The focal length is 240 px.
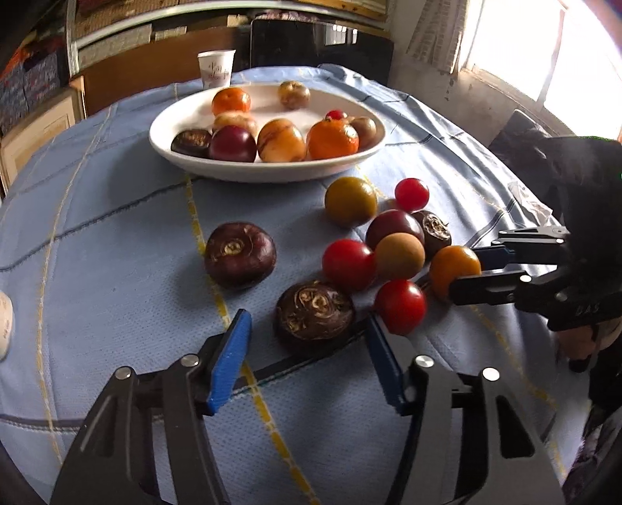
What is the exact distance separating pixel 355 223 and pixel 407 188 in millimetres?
68

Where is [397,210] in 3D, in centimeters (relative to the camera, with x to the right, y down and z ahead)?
(5.9, -3.0, 14.9)

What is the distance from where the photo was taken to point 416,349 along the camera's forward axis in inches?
4.86

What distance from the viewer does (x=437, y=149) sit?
0.981 feet

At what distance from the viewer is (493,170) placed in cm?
29.8

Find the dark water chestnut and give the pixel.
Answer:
(315, 313)

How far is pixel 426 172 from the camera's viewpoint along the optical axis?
0.830 ft

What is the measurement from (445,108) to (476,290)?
158.7 cm

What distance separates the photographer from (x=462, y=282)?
0.119 meters

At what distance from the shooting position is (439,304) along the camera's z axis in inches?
5.68

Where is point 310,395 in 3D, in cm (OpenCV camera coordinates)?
(0.1, 6.9, 10.4)

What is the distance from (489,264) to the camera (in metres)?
0.145

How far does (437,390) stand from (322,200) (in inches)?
6.27

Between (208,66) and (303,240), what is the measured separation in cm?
40.6

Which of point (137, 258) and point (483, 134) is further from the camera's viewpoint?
point (483, 134)

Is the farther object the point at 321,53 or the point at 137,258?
the point at 321,53

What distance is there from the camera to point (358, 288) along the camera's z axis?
13.0 centimetres

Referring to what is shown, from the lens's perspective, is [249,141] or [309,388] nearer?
[309,388]
